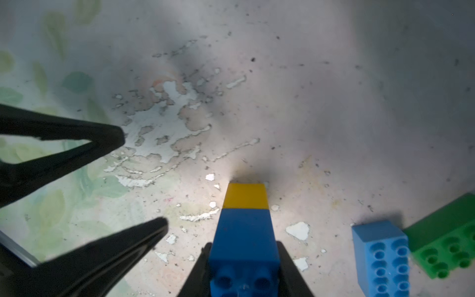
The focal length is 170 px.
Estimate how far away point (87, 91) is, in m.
0.137
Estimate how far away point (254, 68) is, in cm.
12.5
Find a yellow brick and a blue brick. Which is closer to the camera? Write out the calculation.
Yellow brick: at (245, 195), depth ≈ 12.7 cm
Blue brick: at (243, 260), depth ≈ 7.2 cm
Comparison: 7.2 < 12.7
Closer: blue brick
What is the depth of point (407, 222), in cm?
14.6
